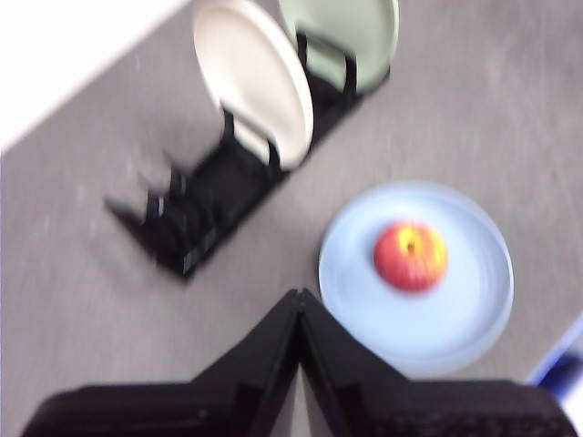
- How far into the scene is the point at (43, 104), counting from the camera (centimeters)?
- 71.5 centimetres
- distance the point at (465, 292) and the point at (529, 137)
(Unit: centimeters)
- 21.7 centimetres
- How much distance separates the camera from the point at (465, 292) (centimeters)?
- 44.9 centimetres
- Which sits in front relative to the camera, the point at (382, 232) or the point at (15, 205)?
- the point at (382, 232)
